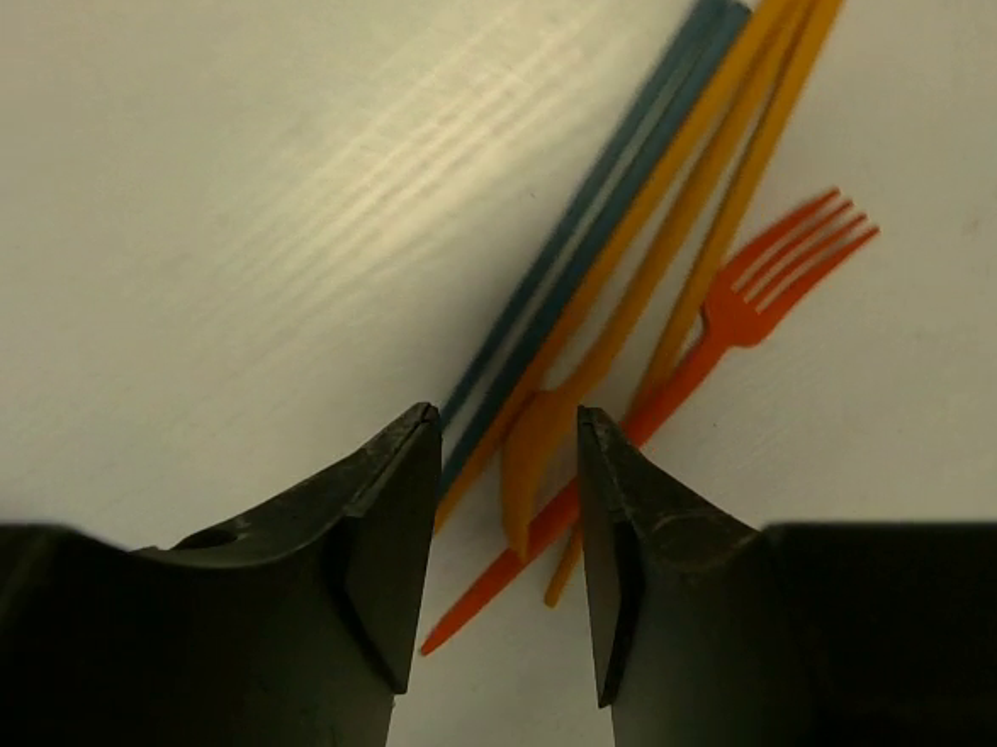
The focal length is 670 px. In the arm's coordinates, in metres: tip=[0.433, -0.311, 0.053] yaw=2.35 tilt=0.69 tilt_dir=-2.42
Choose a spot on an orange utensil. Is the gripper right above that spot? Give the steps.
Orange utensil: pixel (783, 263)
Where the gripper would land: (506, 378)
Gap right in the image ≈ 0.077 m
Gap up in the image ≈ 0.032 m
Image right, in the arm's axes = (cos(yaw), sin(yaw)) = (cos(2.35), sin(2.35)) = (-0.703, 0.711)
Image up, in the arm's axes = (-sin(yaw), cos(yaw)) = (-0.711, -0.703)
Move = gap right · image right + gap up · image up = 0.077 · (-0.703, 0.711) + 0.032 · (-0.711, -0.703) = (-0.077, 0.032) m
New position = tip + move = (0.433, -0.311) + (-0.077, 0.032) = (0.356, -0.279) m
Length of the move = √((-0.077)² + 0.032²) = 0.083 m
Lined up (within 0.02 m)? 0.083 ≥ 0.02, so no
